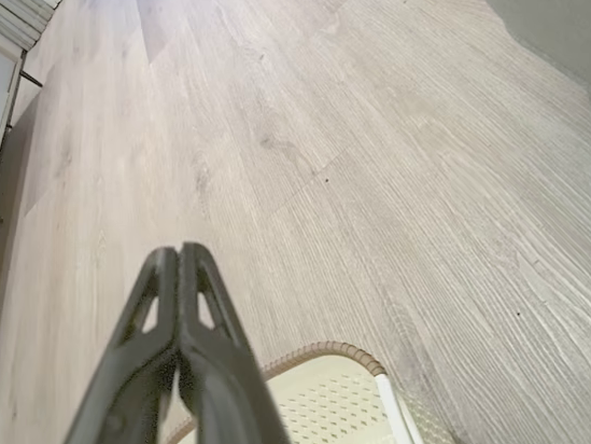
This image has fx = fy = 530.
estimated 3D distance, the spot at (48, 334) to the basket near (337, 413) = 95.5 cm
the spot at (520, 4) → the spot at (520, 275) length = 28.8 cm
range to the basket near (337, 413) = 54.6 cm
